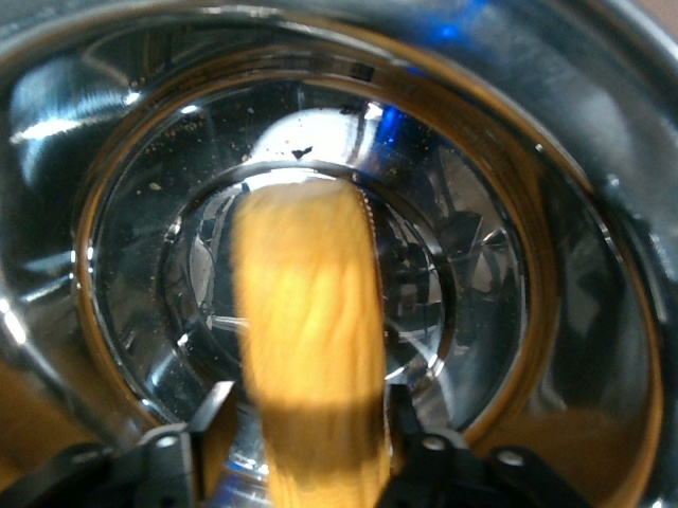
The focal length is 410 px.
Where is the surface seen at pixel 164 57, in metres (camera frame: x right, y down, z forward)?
(-0.059, -0.067, 0.136)

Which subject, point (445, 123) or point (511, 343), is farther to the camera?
point (511, 343)

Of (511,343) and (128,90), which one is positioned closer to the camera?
(128,90)

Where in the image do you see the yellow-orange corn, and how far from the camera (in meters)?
(307, 318), 0.136 meters

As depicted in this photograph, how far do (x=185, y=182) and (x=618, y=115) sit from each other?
0.173 m

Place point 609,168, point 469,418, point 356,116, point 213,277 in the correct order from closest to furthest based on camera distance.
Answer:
point 609,168 → point 356,116 → point 469,418 → point 213,277

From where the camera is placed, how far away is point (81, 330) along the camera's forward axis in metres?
0.210

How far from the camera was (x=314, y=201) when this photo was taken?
0.462 feet

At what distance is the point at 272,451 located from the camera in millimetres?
154

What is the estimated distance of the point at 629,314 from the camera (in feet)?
0.406

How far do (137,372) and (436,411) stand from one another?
16.2cm

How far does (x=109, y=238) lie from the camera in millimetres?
202

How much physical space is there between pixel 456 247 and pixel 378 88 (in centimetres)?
7.8

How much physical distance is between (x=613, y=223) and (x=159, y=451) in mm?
133

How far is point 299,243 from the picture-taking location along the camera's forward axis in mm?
135

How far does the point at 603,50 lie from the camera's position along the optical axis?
76mm

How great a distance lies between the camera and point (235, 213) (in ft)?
0.668

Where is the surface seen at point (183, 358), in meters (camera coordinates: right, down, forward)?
(-0.089, 0.058, 0.231)
